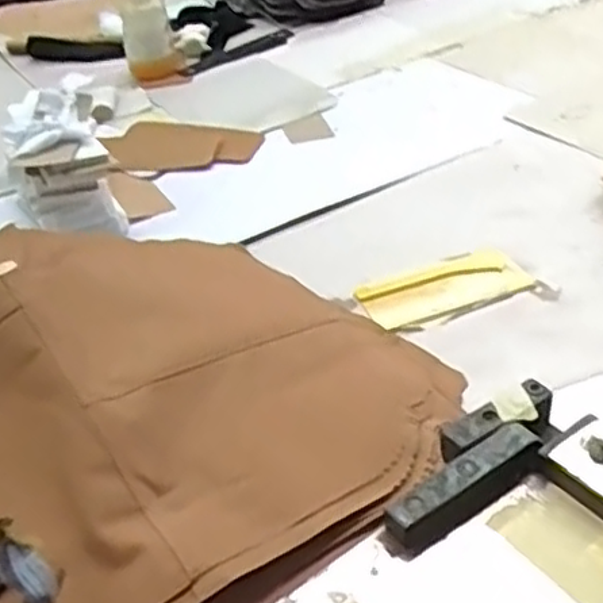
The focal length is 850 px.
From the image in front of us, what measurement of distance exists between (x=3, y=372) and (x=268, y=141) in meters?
0.499

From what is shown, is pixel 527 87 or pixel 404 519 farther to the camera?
pixel 527 87

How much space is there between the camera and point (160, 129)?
100.0cm

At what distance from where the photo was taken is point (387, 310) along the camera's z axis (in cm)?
71.0

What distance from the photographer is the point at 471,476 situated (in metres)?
0.374

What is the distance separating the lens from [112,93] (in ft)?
3.645

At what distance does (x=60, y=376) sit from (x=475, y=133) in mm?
584

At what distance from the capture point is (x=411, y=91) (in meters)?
1.049

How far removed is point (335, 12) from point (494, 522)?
101.7 cm

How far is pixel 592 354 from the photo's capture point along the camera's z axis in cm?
65.7

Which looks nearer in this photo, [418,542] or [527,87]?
[418,542]

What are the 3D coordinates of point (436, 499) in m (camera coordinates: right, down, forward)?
(0.058, 0.085, 0.366)

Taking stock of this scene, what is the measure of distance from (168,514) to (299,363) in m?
0.148

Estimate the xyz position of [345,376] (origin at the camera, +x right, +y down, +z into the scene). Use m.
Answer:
(0.030, 0.051, 0.584)

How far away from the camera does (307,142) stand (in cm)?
96.6

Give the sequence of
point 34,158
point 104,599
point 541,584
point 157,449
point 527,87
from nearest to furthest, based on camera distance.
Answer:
point 541,584 → point 104,599 → point 157,449 → point 34,158 → point 527,87

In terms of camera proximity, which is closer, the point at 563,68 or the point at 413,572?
the point at 413,572

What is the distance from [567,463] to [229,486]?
20.7 centimetres

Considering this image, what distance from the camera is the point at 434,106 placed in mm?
1011

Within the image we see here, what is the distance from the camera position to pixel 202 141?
956 millimetres

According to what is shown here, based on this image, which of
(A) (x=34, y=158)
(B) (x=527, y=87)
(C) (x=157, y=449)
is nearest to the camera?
(C) (x=157, y=449)

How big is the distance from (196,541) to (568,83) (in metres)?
0.772

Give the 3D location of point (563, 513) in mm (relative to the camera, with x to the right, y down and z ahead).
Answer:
(113, 91, 367)
